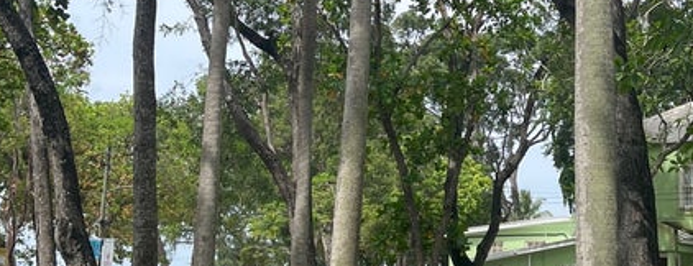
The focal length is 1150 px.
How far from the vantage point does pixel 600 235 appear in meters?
7.69

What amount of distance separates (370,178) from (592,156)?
37085 millimetres

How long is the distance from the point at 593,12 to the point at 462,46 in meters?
15.9

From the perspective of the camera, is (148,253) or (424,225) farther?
(424,225)

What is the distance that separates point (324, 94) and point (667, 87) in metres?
10.8

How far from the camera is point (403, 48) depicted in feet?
92.1

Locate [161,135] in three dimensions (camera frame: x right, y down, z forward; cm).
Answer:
(-737, 10, 4620)

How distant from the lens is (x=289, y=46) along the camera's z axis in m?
24.2

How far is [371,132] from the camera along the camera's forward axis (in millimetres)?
30824

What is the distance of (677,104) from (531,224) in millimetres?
11374

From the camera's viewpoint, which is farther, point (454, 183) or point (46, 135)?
point (454, 183)

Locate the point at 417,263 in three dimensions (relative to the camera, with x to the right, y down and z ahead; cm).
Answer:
(155, 282, 2497)

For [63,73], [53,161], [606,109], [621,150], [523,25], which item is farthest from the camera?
[63,73]

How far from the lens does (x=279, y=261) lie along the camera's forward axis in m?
57.3

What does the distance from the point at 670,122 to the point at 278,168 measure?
11.4 m

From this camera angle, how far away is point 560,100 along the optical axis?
2646 cm

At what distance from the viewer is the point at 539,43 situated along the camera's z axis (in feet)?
86.5

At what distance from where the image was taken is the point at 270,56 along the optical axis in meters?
26.7

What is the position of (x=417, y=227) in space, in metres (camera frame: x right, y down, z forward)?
(1.56, 2.07, 25.26)

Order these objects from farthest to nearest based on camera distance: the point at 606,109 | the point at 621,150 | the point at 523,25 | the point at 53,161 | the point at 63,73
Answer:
the point at 63,73 > the point at 523,25 > the point at 53,161 > the point at 621,150 > the point at 606,109

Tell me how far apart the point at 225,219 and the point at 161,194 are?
9.16 m

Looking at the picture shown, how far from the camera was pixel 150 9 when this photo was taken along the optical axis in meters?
16.9
